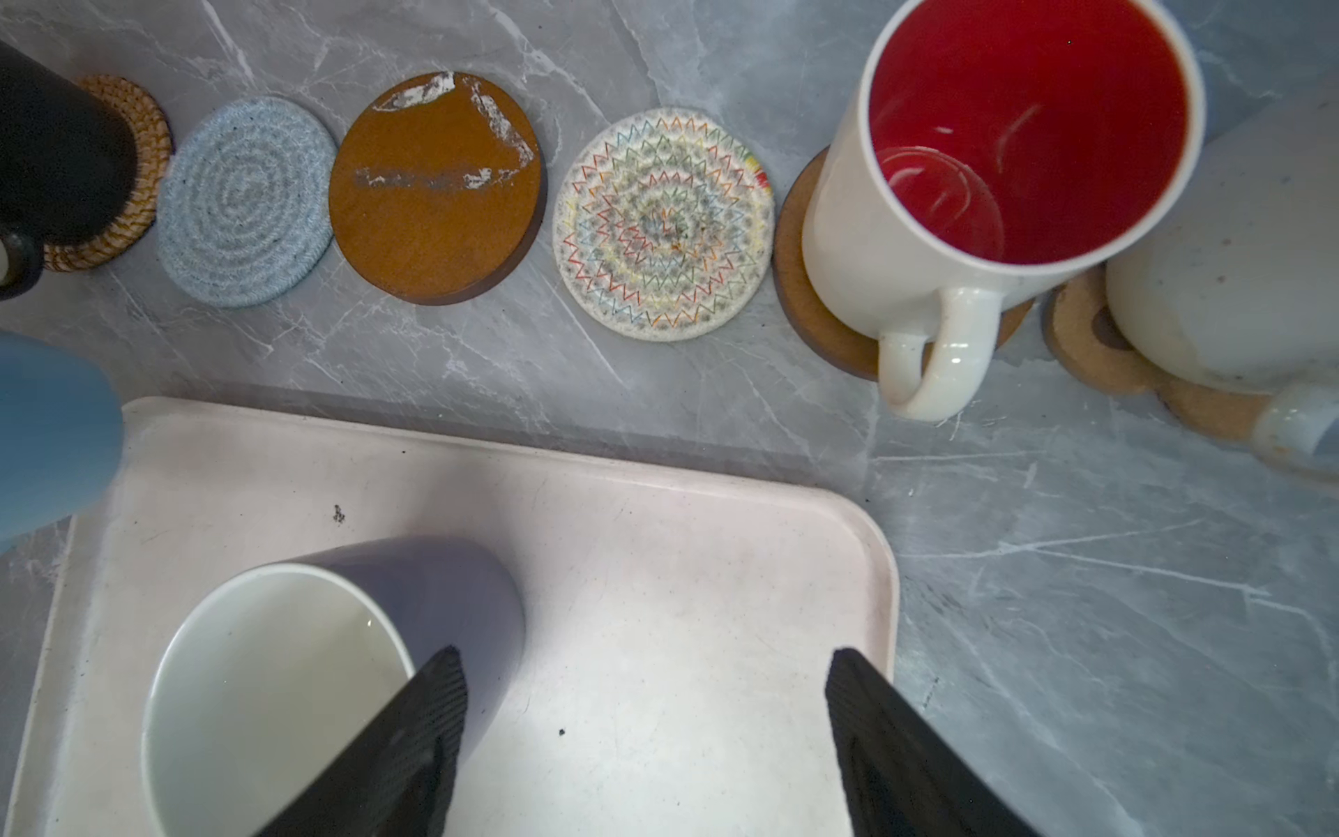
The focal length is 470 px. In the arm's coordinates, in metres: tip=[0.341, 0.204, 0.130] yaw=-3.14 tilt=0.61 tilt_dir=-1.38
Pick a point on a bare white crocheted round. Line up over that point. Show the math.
Bare white crocheted round: at (663, 220)
Going straight down, the gripper lands at: (682, 562)
Offset right in the image ≈ -0.007 m
Offset up in the image ≈ 0.146 m
Image right, in the arm's axes = (cos(yaw), sin(yaw)) = (cos(-3.14), sin(-3.14)) = (-1.000, -0.002)
Image up, in the arm's axes = (-sin(yaw), cos(yaw)) = (0.002, -1.000)
Move = offset right × image right + offset up × image up = -0.007 × (-1.000, -0.002) + 0.146 × (0.002, -1.000) = (0.007, -0.146) m
Target = tip + move = (0.341, 0.204) + (0.007, -0.146) = (0.348, 0.058) m
Length of the move = √(0.007² + (-0.146)²) = 0.146 m
Lined up before the move (within 0.02 m)? 0.146 ≥ 0.02, so no
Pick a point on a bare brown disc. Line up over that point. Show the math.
Bare brown disc: at (434, 189)
Going straight down, the gripper lands at: (682, 562)
Offset right in the image ≈ -0.118 m
Offset up in the image ≈ 0.164 m
Image right, in the arm's axes = (cos(yaw), sin(yaw)) = (cos(-3.14), sin(-3.14)) = (-1.000, -0.002)
Image up, in the arm's axes = (-sin(yaw), cos(yaw)) = (0.002, -1.000)
Move = offset right × image right + offset up × image up = -0.118 × (-1.000, -0.002) + 0.164 × (0.002, -1.000) = (0.118, -0.164) m
Target = tip + move = (0.341, 0.204) + (0.118, -0.164) = (0.459, 0.040) m
Length of the move = √(0.118² + (-0.164)²) = 0.202 m
Lined up before the move (within 0.02 m)? 0.202 ≥ 0.02, so no
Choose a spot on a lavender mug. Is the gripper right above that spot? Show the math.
Lavender mug: at (448, 586)
Going straight down, the gripper lands at: (682, 562)
Offset right in the image ≈ -0.078 m
Offset up in the image ≈ 0.000 m
Image right, in the arm's axes = (cos(yaw), sin(yaw)) = (cos(-3.14), sin(-3.14)) = (-1.000, -0.002)
Image up, in the arm's axes = (-sin(yaw), cos(yaw)) = (0.002, -1.000)
Move = offset right × image right + offset up × image up = -0.078 × (-1.000, -0.002) + 0.000 × (0.002, -1.000) = (0.078, 0.000) m
Target = tip + move = (0.341, 0.204) + (0.078, 0.000) = (0.419, 0.204) m
Length of the move = √(0.078² + 0.000²) = 0.078 m
Lined up (within 0.02 m)? 0.078 ≥ 0.02, so no
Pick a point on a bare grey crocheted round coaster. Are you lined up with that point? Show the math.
Bare grey crocheted round coaster: at (246, 199)
Going straight down, the gripper lands at: (682, 562)
Offset right in the image ≈ -0.226 m
Offset up in the image ≈ 0.169 m
Image right, in the arm's axes = (cos(yaw), sin(yaw)) = (cos(-3.14), sin(-3.14)) = (-1.000, -0.002)
Image up, in the arm's axes = (-sin(yaw), cos(yaw)) = (0.002, -1.000)
Move = offset right × image right + offset up × image up = -0.226 × (-1.000, -0.002) + 0.169 × (0.002, -1.000) = (0.226, -0.169) m
Target = tip + move = (0.341, 0.204) + (0.226, -0.169) = (0.567, 0.035) m
Length of the move = √(0.226² + (-0.169)²) = 0.282 m
Lined up (within 0.02 m)? 0.282 ≥ 0.02, so no
